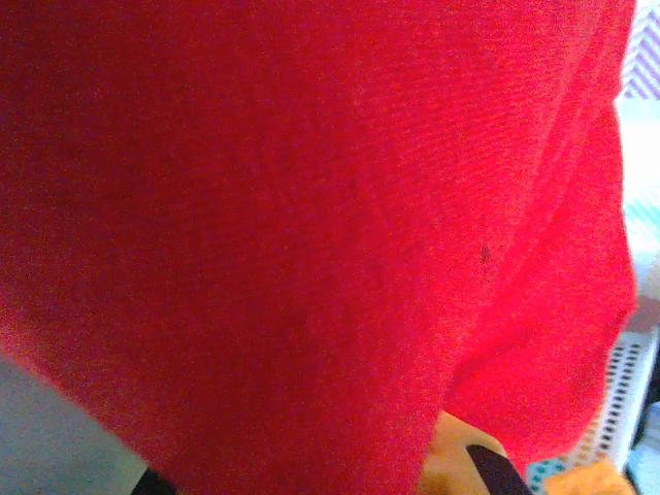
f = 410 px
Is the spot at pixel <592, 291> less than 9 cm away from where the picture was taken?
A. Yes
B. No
B
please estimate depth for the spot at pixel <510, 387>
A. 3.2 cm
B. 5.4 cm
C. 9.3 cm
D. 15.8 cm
D
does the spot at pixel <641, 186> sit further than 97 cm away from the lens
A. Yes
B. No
B
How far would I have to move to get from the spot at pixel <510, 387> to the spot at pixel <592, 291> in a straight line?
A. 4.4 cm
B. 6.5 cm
B
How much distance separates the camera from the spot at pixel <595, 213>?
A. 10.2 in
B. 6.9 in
B
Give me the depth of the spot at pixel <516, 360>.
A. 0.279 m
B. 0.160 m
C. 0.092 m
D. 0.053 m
B
